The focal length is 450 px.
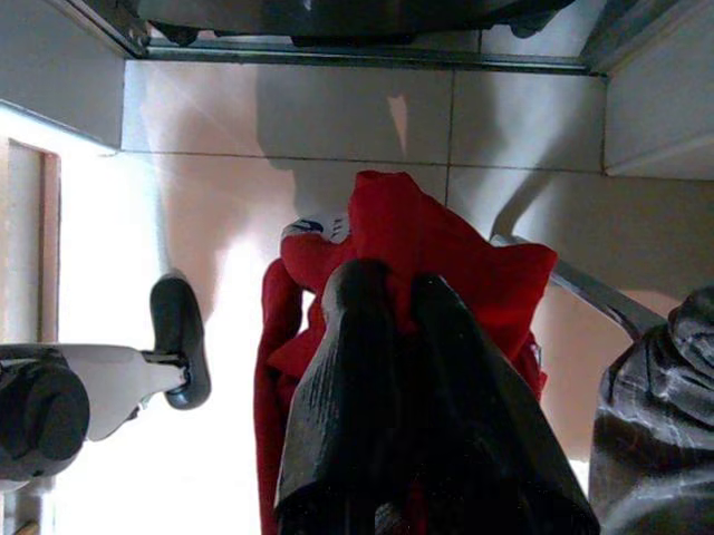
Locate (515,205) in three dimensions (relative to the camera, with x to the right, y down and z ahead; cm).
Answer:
(22.0, -7.7, 62.4)

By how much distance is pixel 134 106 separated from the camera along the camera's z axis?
64.1 cm

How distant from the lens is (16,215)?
60.8 centimetres

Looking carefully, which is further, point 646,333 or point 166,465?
point 166,465

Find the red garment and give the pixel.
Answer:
(431, 252)

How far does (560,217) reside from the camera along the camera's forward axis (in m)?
0.623

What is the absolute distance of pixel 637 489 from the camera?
24.1cm

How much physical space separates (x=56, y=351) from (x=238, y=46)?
0.471 metres

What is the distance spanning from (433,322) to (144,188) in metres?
0.665

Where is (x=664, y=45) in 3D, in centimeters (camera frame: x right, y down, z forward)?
(33.1, -23.2, 48.4)

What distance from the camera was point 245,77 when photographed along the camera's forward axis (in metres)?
0.630

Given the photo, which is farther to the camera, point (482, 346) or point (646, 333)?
point (646, 333)

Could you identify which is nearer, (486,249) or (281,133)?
(486,249)

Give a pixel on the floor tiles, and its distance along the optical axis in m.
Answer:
(201, 123), 0.637 m

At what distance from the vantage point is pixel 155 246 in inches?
25.56

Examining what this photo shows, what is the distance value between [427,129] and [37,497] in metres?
0.802

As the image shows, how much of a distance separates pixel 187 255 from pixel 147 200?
9.9 cm

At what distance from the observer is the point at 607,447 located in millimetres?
274

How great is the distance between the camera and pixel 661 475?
0.765ft
